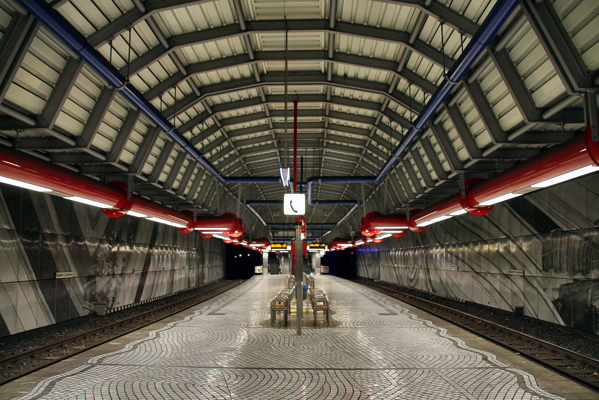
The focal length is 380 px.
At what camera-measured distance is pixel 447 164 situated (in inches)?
483

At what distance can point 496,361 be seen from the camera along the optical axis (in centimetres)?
747

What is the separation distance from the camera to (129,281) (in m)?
16.6

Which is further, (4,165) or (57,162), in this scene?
(57,162)

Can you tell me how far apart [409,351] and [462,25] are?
22.0ft

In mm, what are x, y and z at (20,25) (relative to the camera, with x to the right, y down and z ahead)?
(-4301, -2685, 5898)

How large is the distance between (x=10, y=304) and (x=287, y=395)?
26.0 feet

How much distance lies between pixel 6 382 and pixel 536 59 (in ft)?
33.9

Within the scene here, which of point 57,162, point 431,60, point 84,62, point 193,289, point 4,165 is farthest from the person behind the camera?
point 193,289

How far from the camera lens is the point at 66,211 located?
39.6ft

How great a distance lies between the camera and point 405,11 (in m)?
8.38

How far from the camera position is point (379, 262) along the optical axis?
35.9 meters

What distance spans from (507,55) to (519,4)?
1169mm

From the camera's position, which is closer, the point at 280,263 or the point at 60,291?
the point at 60,291

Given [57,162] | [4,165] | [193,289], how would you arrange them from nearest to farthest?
[4,165], [57,162], [193,289]

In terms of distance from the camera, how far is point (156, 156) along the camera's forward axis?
1295 centimetres

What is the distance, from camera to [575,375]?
6336 millimetres

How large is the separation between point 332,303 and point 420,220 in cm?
633

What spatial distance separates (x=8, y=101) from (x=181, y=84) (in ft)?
15.9

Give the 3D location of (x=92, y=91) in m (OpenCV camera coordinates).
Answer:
(-4.58, -2.39, 8.48)

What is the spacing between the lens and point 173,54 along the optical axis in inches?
381

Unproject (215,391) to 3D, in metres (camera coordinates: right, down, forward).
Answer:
(-1.29, 2.92, 5.85)

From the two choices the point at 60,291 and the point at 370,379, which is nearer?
the point at 370,379
